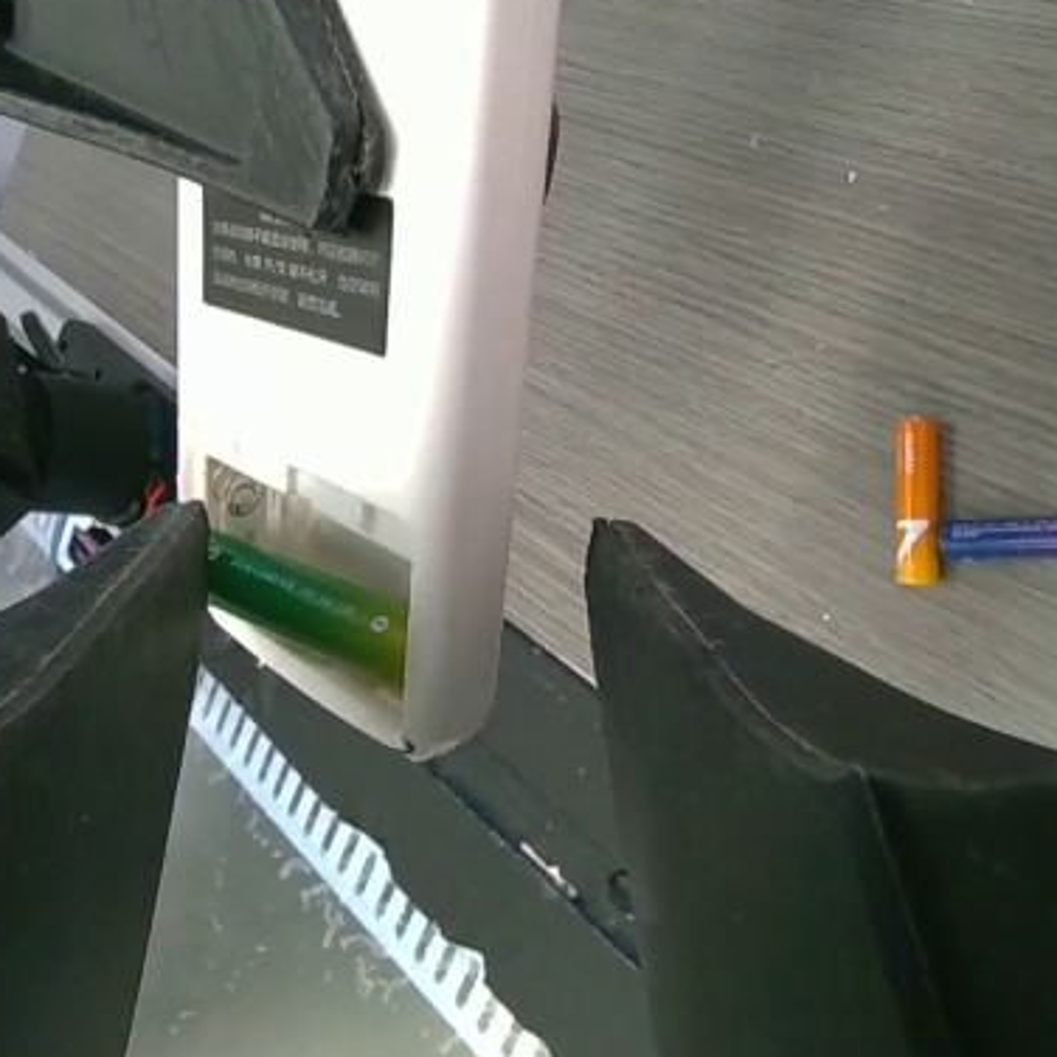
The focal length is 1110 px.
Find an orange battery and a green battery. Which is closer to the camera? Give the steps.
Orange battery: at (920, 437), depth ≈ 28.2 cm
Green battery: at (307, 605), depth ≈ 13.8 cm
Comparison: 13.8 < 28.2
Closer: green battery
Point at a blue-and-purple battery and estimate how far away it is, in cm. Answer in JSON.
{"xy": [1033, 535], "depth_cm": 26.1}
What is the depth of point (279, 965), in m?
0.419
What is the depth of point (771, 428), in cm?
31.8
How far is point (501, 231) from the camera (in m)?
0.112
